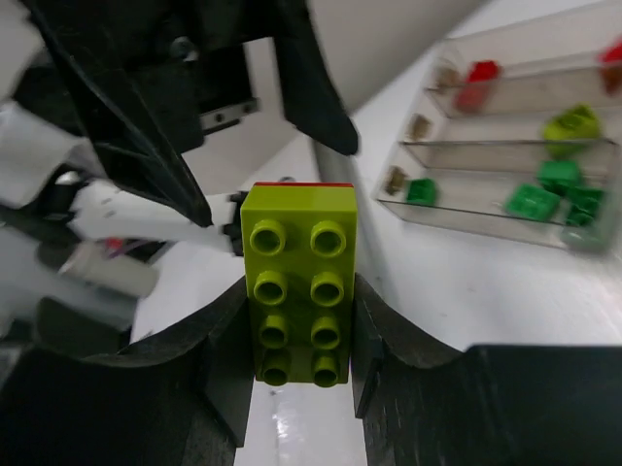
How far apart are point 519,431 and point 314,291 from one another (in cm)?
8.2

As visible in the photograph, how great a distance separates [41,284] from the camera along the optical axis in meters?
2.208

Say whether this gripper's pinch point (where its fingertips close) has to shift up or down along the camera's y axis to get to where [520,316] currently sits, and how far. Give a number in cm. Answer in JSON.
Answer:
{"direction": "down", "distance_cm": 6.1}

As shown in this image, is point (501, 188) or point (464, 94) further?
point (464, 94)

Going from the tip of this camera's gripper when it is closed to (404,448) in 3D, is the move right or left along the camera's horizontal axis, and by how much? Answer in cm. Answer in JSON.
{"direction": "right", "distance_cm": 1.9}

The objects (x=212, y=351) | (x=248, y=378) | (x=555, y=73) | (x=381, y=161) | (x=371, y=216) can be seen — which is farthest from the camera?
(x=381, y=161)

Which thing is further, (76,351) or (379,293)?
(76,351)

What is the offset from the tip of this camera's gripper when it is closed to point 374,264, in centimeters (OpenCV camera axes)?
(7.8, 2.6, 35.3)

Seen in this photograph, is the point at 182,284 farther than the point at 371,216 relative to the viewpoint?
Yes

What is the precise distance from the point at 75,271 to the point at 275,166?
19.58 inches

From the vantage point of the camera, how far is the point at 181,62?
19.4cm

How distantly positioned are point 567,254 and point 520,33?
27.3 centimetres

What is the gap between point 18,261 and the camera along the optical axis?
2.148m

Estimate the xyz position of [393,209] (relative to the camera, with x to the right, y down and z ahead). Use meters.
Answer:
(0.092, -0.026, 0.479)

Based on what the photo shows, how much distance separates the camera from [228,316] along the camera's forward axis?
0.097 meters

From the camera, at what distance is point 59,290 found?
227.3 centimetres

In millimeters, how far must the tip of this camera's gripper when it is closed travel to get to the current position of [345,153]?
96

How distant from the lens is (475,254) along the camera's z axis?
1.343ft

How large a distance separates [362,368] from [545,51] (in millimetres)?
507

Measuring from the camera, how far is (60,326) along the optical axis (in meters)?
1.964

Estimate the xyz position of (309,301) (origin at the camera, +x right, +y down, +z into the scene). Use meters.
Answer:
(-0.003, 0.021, 0.114)

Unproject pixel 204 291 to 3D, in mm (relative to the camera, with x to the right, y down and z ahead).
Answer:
(-231, 124, 766)

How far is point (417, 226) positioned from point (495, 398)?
462mm

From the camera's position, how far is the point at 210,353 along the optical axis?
0.077 metres

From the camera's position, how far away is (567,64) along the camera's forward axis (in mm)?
432

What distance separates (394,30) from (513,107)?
28.1cm

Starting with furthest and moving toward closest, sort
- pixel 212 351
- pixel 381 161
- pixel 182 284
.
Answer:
1. pixel 182 284
2. pixel 381 161
3. pixel 212 351
